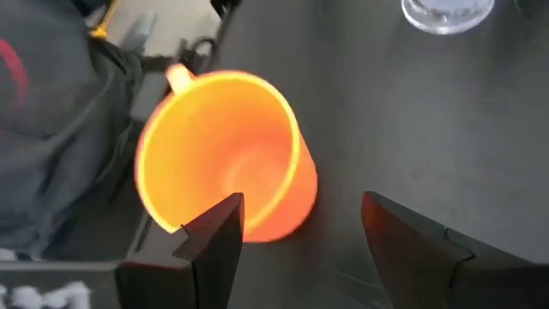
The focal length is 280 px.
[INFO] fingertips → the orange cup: 10.1 centimetres
